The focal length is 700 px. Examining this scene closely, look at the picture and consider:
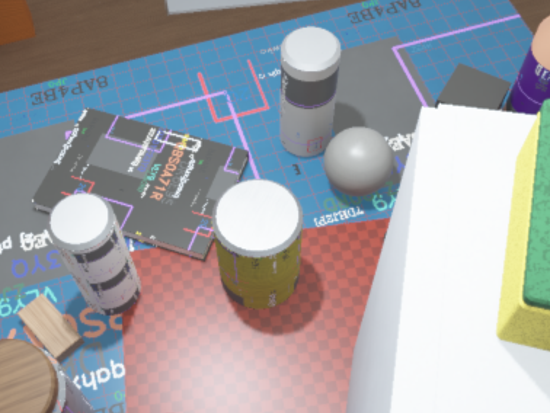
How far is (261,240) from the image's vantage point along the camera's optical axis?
556mm

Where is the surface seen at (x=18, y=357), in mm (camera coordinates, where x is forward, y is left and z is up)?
(485, 182, -107)

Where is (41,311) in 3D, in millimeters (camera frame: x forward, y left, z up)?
(626, 213, -96)

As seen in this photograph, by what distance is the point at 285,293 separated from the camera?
0.630m

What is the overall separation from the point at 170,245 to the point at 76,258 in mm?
140

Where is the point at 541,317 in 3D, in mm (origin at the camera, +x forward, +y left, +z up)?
(255, -95, -40)

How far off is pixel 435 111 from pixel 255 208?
9.93 inches

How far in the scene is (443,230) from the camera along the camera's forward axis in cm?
30.7

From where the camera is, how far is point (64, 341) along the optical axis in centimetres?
61.1

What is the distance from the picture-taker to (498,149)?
0.330 m

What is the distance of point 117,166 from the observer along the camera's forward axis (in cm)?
71.0

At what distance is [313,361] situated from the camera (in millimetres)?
617

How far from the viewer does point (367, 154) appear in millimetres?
658

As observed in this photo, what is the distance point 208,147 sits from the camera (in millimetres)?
722

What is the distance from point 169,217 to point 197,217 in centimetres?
2.7
